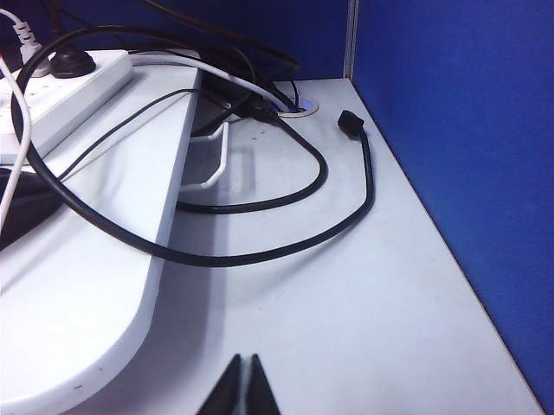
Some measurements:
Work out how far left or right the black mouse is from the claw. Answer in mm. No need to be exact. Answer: 132 left
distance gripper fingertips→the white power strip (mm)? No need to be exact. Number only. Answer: 290
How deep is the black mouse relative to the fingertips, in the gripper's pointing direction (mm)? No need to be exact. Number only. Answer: 126
